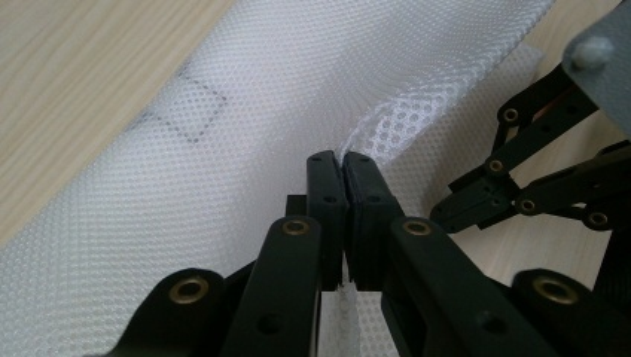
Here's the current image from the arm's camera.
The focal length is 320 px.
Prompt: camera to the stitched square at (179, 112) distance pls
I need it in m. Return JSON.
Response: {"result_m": 0.190}

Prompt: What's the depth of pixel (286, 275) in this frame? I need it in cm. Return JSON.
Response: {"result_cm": 6.0}

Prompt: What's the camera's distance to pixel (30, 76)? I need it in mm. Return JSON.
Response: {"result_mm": 207}

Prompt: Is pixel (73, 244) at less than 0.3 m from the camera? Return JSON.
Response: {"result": true}

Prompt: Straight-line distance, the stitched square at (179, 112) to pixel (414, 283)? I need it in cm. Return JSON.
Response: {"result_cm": 17.2}

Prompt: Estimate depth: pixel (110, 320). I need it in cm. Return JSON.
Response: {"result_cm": 15.2}

